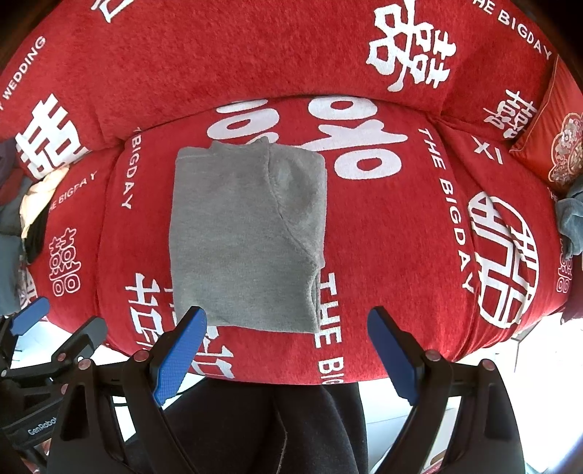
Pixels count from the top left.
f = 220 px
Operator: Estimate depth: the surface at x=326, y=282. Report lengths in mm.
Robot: Approximately 316 mm.
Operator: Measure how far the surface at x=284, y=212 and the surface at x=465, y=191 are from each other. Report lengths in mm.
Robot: Approximately 385 mm.
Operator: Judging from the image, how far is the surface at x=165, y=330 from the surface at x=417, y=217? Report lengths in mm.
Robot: Approximately 472 mm.
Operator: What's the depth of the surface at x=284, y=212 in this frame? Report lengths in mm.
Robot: Approximately 282 mm.
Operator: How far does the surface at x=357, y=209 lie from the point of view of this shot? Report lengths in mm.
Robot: Approximately 329 mm.
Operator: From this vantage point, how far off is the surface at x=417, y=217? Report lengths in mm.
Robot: Approximately 320 mm.
